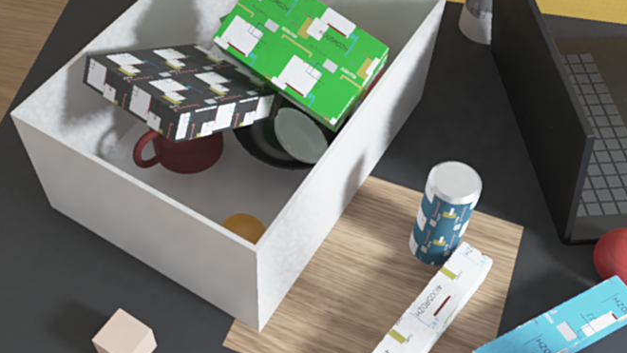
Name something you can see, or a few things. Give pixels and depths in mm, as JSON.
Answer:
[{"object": "cube", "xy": [124, 343], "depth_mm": 703}, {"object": "can", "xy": [444, 211], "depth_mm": 730}, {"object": "bowl", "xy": [299, 135], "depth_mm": 844}, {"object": "laptop", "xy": [618, 109], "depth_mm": 961}]

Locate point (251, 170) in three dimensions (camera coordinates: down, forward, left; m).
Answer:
(-0.007, 0.884, 0.078)

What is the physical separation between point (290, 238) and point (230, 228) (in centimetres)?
9.0

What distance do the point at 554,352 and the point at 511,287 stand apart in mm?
103

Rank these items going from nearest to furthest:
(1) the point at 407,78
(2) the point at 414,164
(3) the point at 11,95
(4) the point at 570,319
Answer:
(4) the point at 570,319
(1) the point at 407,78
(2) the point at 414,164
(3) the point at 11,95

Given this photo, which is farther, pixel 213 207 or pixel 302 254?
pixel 213 207

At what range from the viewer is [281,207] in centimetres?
85.4

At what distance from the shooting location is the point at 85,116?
812mm

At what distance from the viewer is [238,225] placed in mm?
763

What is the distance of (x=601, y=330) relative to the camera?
2.446ft

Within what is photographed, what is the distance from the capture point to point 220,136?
34.32 inches

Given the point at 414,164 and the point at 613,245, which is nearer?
the point at 613,245

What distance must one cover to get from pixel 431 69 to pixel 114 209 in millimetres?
496

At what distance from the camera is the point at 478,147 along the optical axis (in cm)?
92.7

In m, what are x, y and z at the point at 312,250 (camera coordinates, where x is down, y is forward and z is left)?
(0.084, 0.808, 0.002)

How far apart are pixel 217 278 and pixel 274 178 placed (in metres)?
0.196

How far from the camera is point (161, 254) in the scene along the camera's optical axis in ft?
2.478

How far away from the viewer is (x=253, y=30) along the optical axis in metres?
0.737
